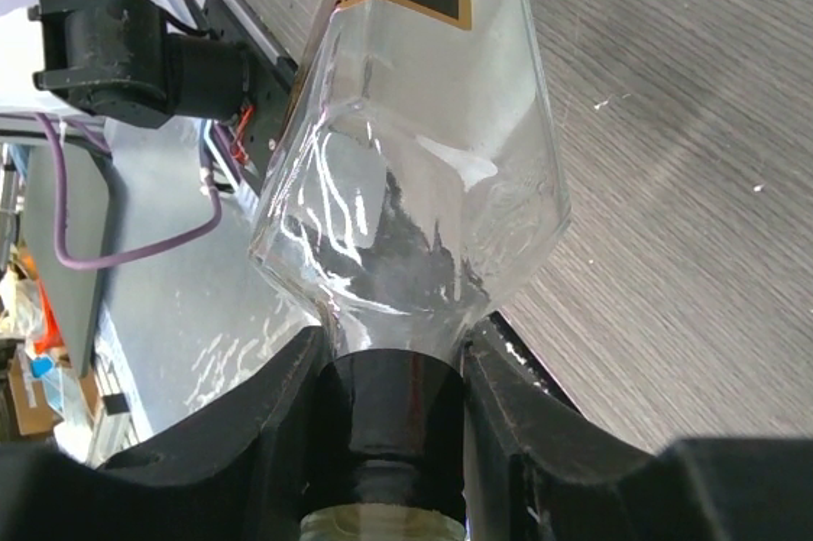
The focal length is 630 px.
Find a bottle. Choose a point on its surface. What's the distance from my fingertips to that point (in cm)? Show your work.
Where the fingertips would meet: pixel (389, 339), depth ≈ 14.9 cm
Bottle: pixel (415, 209), depth ≈ 12.7 cm
Ahead = object depth - fingertip depth = 12.7 - 14.9 = -2.2 cm
Right of the fingertips ≈ 0.6 cm
Down from the fingertips ≈ -2.9 cm
Straight-line distance = sqrt(ahead^2 + right^2 + down^2) = sqrt((-2.2)^2 + 0.6^2 + (-2.9)^2) = 3.7 cm
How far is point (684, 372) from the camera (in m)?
0.261
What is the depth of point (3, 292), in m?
3.422
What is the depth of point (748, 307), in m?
0.242
